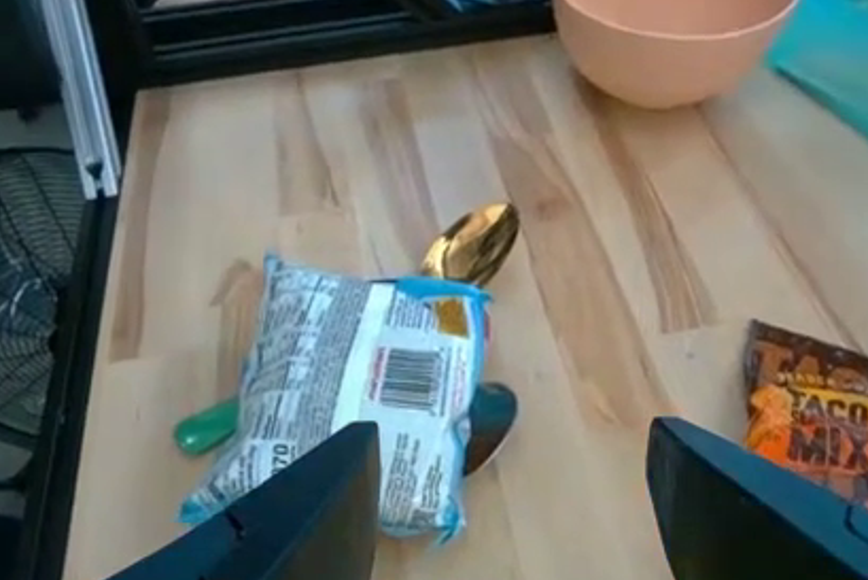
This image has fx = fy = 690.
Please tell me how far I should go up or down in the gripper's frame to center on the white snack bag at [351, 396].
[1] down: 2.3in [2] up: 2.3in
[1] down: 2.3in
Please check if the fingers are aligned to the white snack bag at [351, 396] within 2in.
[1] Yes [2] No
[2] No
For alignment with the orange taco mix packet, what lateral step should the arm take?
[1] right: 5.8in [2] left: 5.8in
[1] right: 5.8in
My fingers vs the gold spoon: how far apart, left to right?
left: 0.3in
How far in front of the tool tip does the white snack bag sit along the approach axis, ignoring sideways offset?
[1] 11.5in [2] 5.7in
[2] 5.7in
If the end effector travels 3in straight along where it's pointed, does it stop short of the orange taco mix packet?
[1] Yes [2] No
[1] Yes
